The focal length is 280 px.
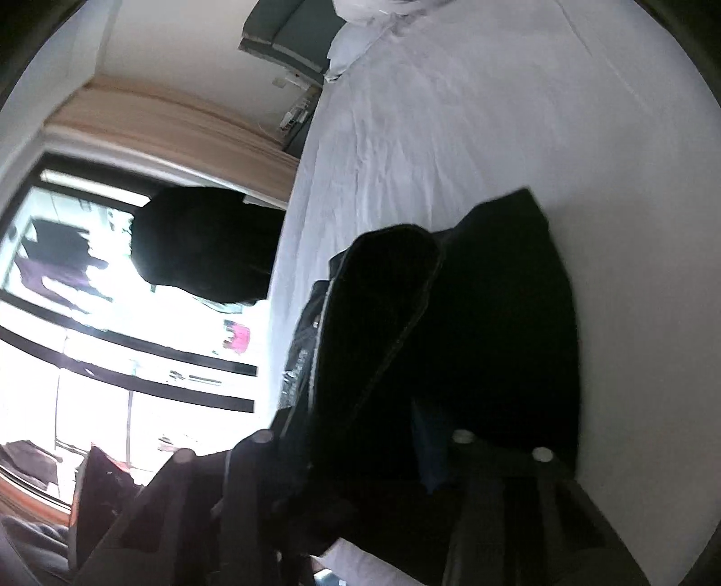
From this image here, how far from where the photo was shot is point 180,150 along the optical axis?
1.222 metres

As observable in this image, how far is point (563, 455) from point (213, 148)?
1973 millimetres

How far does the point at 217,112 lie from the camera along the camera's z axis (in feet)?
4.717

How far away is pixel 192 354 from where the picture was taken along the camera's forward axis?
1.258 m

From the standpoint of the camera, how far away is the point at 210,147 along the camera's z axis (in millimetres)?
1349

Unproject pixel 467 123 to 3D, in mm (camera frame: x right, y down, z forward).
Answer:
(109, -189, 216)

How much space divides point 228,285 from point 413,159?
3.452 feet

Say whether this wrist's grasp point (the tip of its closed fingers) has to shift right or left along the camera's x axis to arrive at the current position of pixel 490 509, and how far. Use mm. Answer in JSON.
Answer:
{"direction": "right", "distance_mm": 31}

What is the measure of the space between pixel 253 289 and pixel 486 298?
3.851 ft

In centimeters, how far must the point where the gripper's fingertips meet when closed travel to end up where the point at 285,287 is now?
41.4

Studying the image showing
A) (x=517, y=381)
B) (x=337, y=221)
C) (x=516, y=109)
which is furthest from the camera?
(x=337, y=221)

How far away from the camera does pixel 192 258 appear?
3.330ft

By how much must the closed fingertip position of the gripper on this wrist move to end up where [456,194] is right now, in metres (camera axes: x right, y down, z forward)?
(0.081, -0.136, 0.081)

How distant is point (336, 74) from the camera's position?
0.920 meters

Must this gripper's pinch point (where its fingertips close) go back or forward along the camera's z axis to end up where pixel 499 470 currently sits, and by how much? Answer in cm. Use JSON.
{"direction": "back", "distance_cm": 6.6}

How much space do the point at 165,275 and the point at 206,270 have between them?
20.5cm

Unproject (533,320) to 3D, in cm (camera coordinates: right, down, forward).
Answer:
(9.3, 0.4, 12.8)

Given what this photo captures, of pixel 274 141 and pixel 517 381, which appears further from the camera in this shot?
pixel 274 141

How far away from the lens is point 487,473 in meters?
0.062

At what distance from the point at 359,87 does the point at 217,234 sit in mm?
849

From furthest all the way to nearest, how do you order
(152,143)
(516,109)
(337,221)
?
(152,143) → (337,221) → (516,109)

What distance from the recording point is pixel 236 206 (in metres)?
1.203

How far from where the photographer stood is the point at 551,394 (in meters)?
0.112

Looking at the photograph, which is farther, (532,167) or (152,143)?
(152,143)

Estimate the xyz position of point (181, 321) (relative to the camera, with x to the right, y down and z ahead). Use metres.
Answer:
(-1.773, 0.089, 2.356)

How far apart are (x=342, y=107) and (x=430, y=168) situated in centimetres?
58.3
